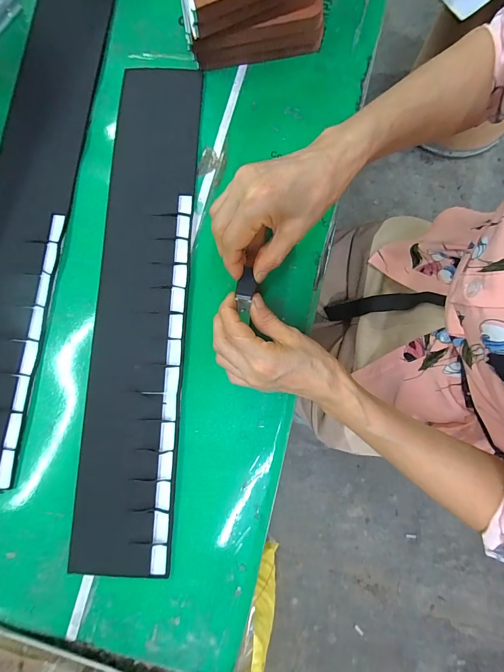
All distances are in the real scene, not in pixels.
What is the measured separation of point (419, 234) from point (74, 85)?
18.83 inches

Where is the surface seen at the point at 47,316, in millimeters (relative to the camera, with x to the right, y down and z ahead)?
(-220, -21, 356)

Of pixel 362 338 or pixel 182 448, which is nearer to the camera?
pixel 182 448

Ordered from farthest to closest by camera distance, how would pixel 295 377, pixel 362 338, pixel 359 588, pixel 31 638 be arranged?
pixel 359 588
pixel 362 338
pixel 31 638
pixel 295 377

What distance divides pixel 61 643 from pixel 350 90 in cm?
67.6

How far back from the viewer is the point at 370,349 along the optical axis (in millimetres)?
443

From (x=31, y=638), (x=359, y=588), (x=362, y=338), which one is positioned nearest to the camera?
(x=31, y=638)

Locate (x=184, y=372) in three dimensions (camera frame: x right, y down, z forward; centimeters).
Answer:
(-7.0, 3.8, 34.4)

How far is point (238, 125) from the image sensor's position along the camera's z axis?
0.395 meters

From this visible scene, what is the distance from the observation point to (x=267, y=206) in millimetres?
230

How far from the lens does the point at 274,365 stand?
0.261 m

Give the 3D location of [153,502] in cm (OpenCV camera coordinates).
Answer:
(-9.6, 16.3, 32.3)

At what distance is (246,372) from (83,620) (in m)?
0.286

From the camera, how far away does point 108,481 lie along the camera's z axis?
0.325 m

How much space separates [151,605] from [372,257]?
0.468 metres

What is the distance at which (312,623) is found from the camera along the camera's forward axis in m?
0.907

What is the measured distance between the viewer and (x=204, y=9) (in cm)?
32.1

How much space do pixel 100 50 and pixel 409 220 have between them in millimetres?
469

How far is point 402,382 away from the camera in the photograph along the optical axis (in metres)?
0.380

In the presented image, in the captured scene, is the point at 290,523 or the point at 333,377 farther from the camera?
the point at 290,523

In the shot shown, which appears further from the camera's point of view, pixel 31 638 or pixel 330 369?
pixel 31 638

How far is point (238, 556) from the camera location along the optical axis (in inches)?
12.55

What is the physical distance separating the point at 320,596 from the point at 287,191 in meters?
1.093
